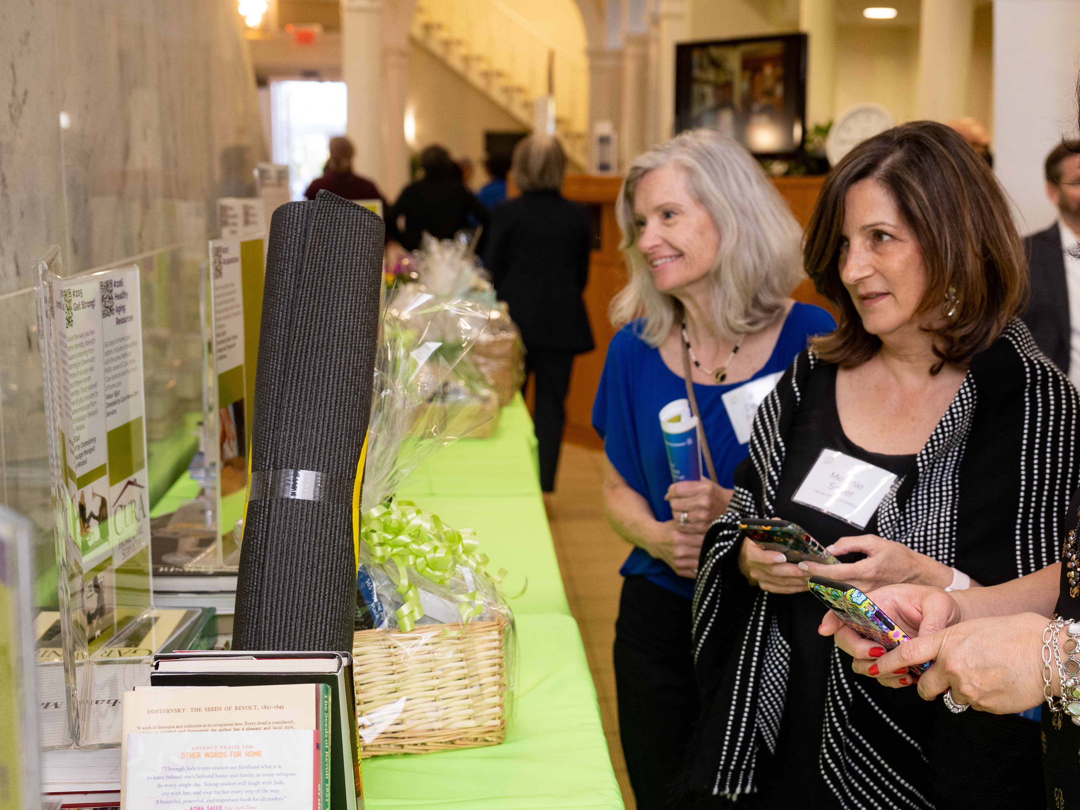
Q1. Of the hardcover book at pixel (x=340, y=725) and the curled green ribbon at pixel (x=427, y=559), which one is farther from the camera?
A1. curled green ribbon

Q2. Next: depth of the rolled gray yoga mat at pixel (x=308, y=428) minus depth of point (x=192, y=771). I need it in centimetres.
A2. 46

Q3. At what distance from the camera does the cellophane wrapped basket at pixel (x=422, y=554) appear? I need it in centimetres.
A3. 249

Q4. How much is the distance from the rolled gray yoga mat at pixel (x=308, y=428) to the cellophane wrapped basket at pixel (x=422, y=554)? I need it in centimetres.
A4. 29

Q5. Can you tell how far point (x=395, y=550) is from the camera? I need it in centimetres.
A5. 248

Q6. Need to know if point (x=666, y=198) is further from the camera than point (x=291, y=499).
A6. yes

